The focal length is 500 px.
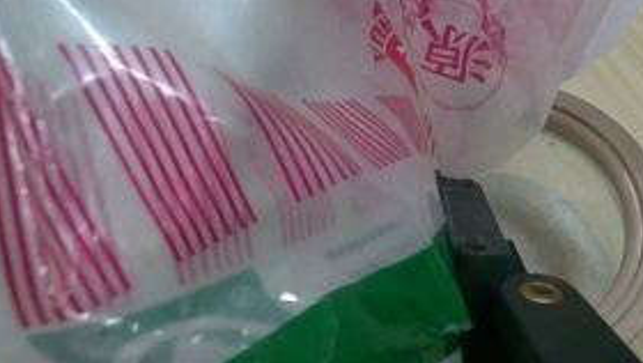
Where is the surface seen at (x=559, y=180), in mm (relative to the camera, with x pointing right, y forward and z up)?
(103, 205, 1)

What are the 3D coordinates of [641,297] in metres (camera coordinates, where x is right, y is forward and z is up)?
(0.056, 0.081, -0.021)

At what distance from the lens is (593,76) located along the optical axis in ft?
0.73

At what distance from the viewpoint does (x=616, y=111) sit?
0.696 feet

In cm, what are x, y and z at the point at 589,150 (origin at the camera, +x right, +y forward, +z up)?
(5.8, 10.1, 0.7)

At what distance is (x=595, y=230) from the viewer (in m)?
0.19

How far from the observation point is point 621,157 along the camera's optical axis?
10.3 centimetres

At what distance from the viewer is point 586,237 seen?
0.19m

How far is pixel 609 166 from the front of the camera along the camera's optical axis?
97 millimetres

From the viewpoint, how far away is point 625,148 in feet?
0.34

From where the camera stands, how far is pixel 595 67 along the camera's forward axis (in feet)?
0.74

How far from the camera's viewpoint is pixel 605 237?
0.19 metres
